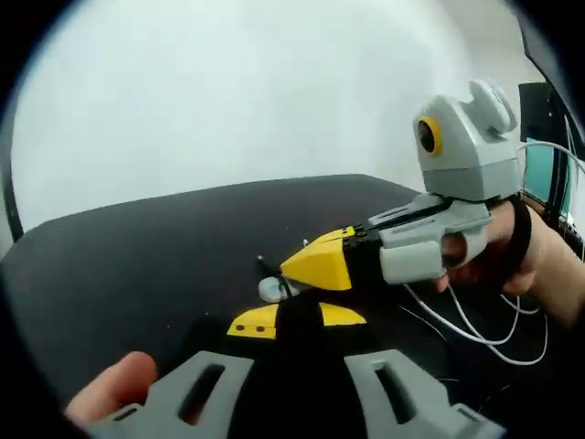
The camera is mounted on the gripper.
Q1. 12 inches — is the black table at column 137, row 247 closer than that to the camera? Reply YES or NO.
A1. YES.

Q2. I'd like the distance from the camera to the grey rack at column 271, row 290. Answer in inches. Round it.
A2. 5

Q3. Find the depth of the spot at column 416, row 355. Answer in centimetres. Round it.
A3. 8

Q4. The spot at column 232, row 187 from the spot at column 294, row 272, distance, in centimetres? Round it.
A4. 32

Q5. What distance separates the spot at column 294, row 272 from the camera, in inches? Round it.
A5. 5

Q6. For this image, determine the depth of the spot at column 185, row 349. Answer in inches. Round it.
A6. 3

